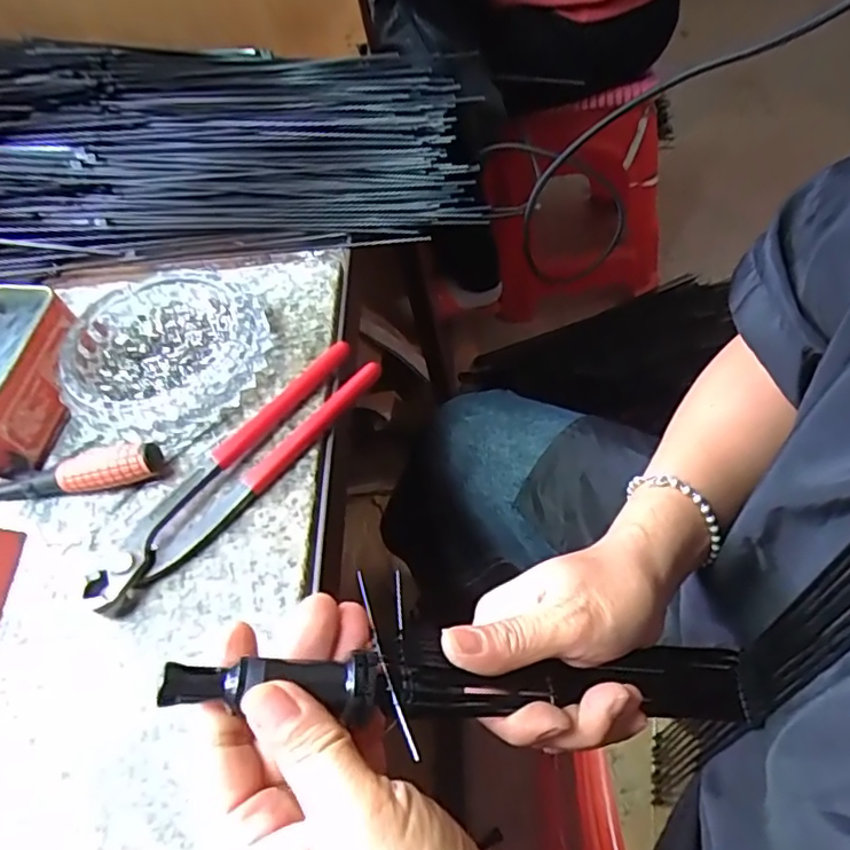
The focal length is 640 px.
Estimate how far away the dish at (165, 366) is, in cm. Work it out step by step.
Edges: (61, 349), (271, 347)
Real span: about 13.3 cm
Apparent span = sqrt((271 - 61)^2 + (349 - 347)^2) = 210 px
Depth = focal length * real span / apparent span = 640 * 13.3 / 210 = 40.5 cm
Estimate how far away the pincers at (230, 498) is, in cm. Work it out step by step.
Edges: (96, 613), (369, 361)
Real span: about 21.3 cm
Apparent span = sqrt((369 - 96)^2 + (613 - 361)^2) = 372 px
Depth = focal length * real span / apparent span = 640 * 21.3 / 372 = 36.6 cm
